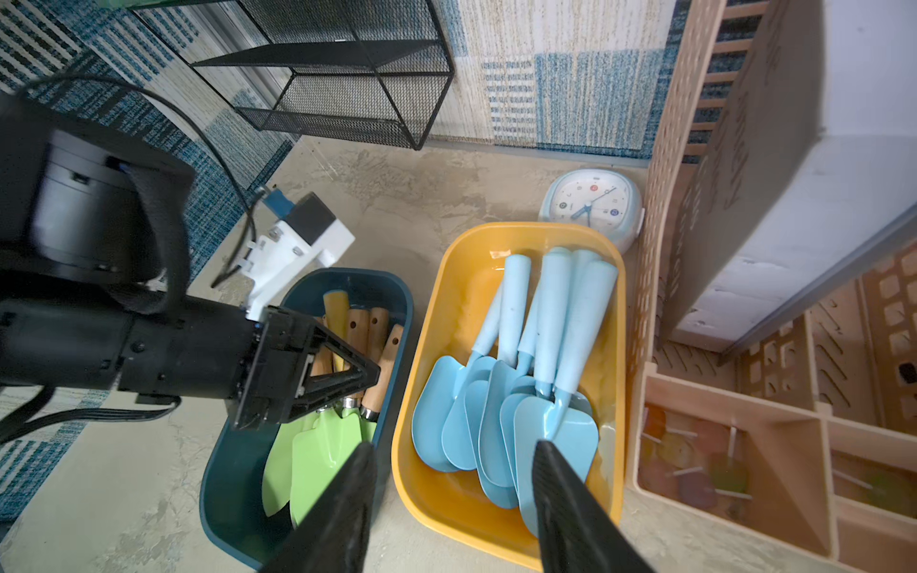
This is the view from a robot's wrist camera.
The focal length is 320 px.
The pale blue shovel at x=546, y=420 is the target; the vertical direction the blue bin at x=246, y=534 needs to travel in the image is up.
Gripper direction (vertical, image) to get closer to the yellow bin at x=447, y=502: down.
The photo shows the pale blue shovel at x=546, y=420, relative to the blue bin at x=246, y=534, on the right.
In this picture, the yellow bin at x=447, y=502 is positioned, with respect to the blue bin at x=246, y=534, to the right.
